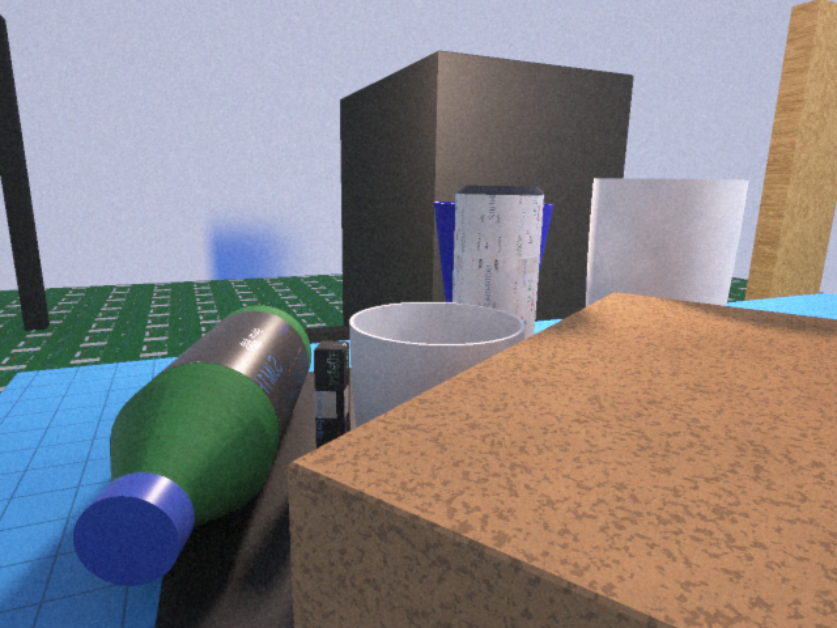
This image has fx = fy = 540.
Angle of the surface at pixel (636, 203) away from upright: 0 degrees
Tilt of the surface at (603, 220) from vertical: 1 degree
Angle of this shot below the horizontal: 13 degrees
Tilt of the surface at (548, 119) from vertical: 0 degrees
